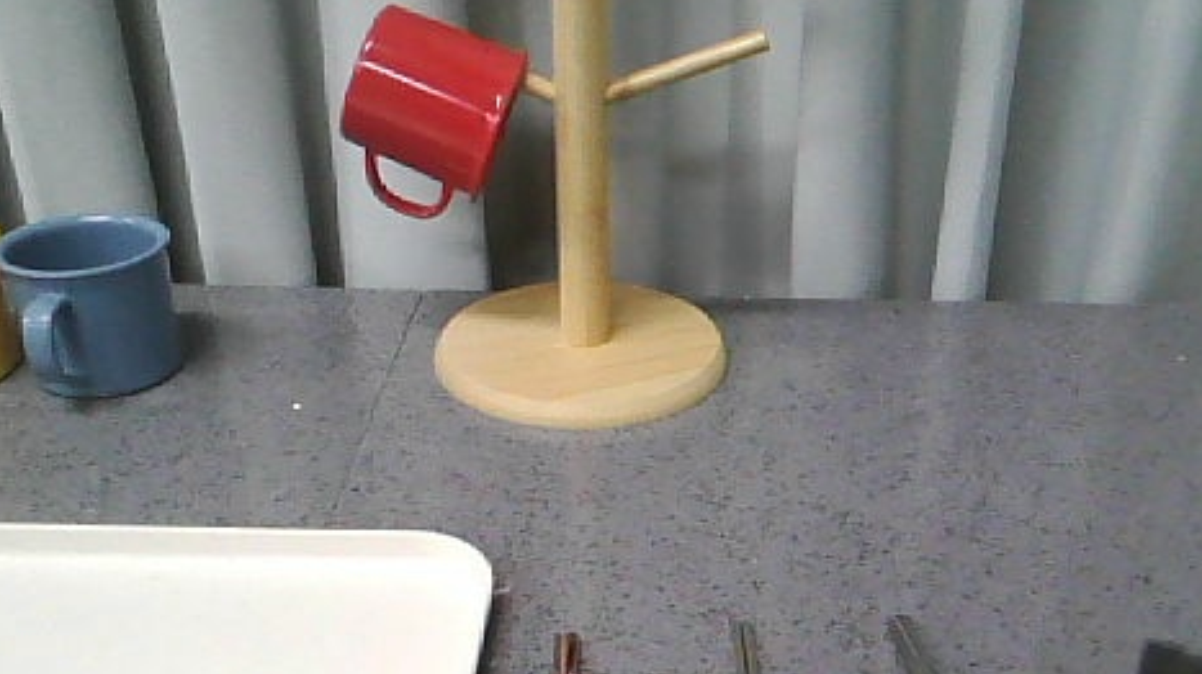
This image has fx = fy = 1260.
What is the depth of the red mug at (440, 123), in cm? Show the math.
True size ≈ 7.1 cm
Endpoints: (348, 90), (498, 144)
Size in the image = √((498 − 348)² + (144 − 90)²) = 159 px
Depth = focal length × true size / size in the image = 1260 × 7.1 / 159 = 56.3 cm
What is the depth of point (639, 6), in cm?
67.1
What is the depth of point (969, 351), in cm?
68.3
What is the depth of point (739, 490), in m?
0.56
